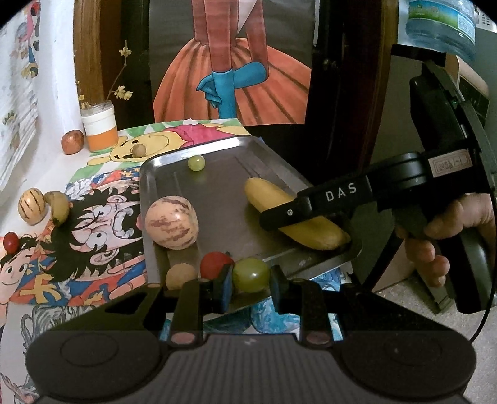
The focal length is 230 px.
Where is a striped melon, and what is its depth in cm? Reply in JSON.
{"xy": [171, 222], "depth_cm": 19.2}
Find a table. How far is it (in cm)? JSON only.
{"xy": [62, 161], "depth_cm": 40.7}
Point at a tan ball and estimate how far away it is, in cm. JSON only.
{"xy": [180, 274], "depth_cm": 17.4}
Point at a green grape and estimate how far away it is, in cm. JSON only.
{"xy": [251, 274], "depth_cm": 13.4}
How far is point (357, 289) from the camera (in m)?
0.089
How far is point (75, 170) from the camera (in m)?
0.371
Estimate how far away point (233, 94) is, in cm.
75.1
